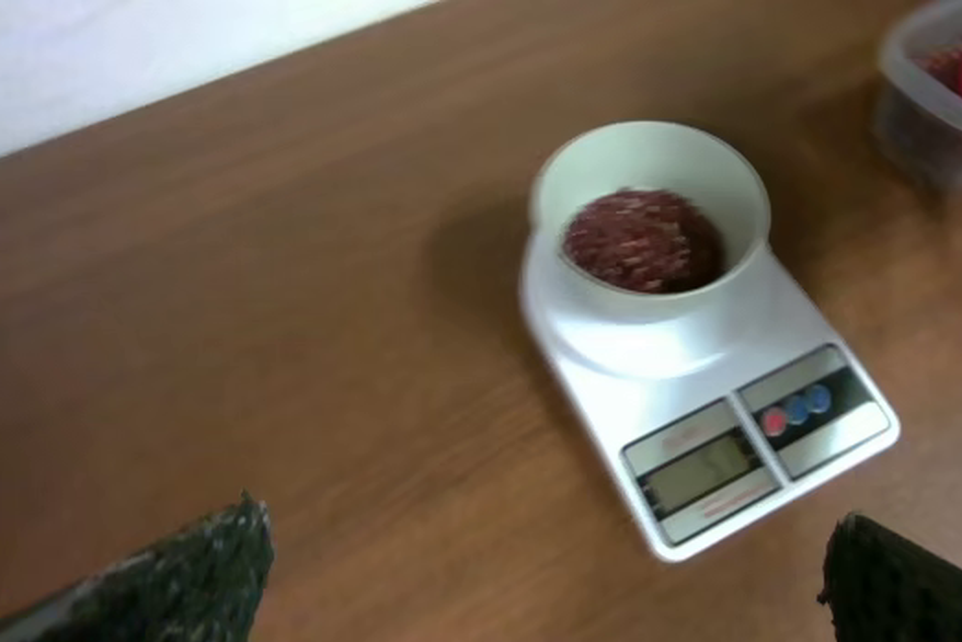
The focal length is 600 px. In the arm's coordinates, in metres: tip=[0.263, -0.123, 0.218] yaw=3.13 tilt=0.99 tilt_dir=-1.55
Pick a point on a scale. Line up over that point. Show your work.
Scale: at (731, 405)
Where the gripper would land: (580, 636)
Gap right in the picture ≈ 0.084 m
Gap up in the picture ≈ 0.111 m
Picture right, in the arm's axes = (cos(yaw), sin(yaw)) = (cos(3.13), sin(3.13)) = (-1.000, 0.012)
Picture up, in the arm's axes = (-sin(yaw), cos(yaw)) = (-0.012, -1.000)
Move = gap right × picture right + gap up × picture up = 0.084 × (-1.000, 0.012) + 0.111 × (-0.012, -1.000) = (-0.085, -0.110) m
Goal = tip + move = (0.263, -0.123) + (-0.085, -0.110) = (0.178, -0.233) m
Distance to move = √((-0.085)² + (-0.110)²) = 0.139 m
Already lined up (within 0.02 m)? 0.139 ≥ 0.02, so no
